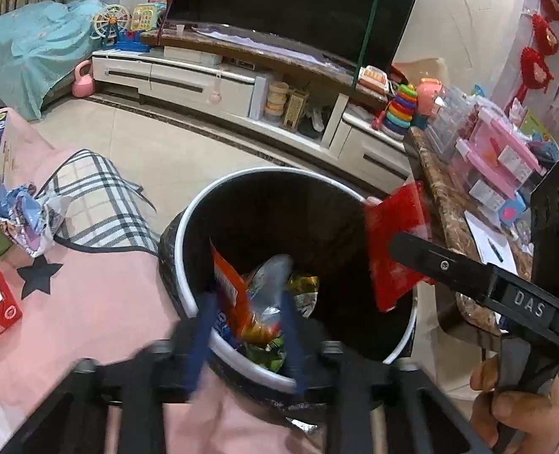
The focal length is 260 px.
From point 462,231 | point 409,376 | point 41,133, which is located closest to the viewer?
point 409,376

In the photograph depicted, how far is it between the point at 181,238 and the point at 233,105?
112.5 cm

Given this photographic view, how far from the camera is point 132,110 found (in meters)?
1.21

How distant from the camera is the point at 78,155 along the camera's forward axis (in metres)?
0.23

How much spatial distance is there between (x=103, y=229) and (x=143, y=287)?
0.07 m

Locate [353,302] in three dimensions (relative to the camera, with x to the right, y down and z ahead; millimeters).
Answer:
(81, 79, 263)

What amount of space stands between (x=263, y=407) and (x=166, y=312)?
0.09 meters

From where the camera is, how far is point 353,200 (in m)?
0.26

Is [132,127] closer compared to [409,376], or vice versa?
[409,376]

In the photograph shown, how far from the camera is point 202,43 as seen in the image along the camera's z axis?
96.3 cm

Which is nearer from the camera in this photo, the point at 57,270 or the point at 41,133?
the point at 57,270

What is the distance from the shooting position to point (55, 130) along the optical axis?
95.6cm

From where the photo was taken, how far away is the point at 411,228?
0.513ft

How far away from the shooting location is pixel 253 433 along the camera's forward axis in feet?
0.40

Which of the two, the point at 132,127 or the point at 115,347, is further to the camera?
the point at 132,127

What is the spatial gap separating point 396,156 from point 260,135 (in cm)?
63.5

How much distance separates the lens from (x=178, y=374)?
0.217 ft

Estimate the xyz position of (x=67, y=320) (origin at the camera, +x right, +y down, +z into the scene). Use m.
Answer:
(-0.144, 0.065, 0.126)

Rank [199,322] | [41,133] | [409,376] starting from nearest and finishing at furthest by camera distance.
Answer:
[409,376] → [199,322] → [41,133]

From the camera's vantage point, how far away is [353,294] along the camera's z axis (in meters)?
0.27

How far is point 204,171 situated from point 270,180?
33.31 inches

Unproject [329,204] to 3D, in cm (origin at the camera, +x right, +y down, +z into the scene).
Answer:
(5.4, -2.4, 27.2)

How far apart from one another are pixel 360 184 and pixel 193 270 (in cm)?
111.4
